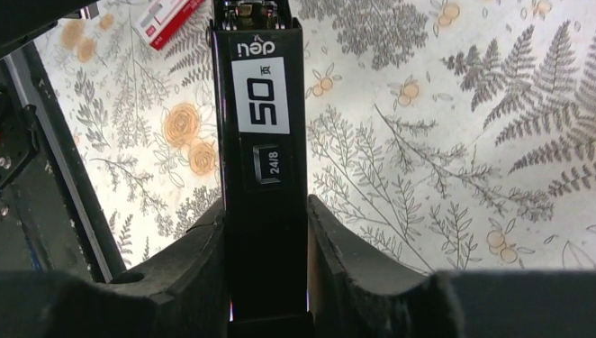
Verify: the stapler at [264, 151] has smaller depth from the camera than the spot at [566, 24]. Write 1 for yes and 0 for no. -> 1
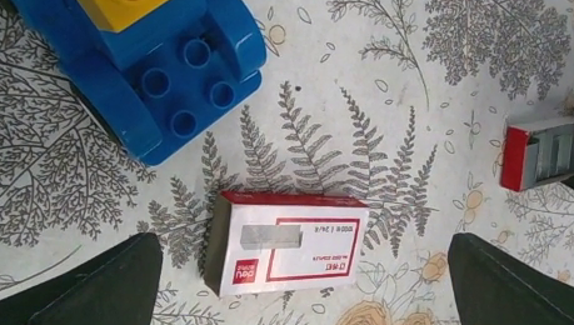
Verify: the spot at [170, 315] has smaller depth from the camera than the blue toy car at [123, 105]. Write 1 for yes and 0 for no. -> 0
